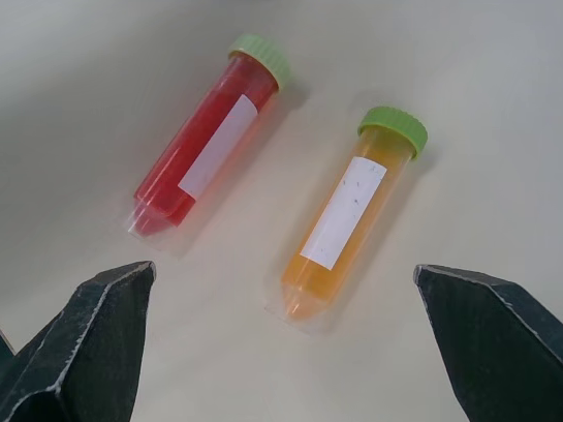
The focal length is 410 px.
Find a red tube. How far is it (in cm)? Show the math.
Pixel: (162, 201)
Edge pixels: (140, 235), (260, 64)
Size in pixels = √((260 - 140)² + (235 - 64)²) = 209 px
Actual size ≈ 10.7 cm
Distance from the camera = focal length · actual size / size in pixels = 410 · 10.7 / 209 = 21.0 cm
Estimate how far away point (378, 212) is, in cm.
20.9
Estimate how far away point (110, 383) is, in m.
0.070
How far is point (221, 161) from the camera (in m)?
0.206
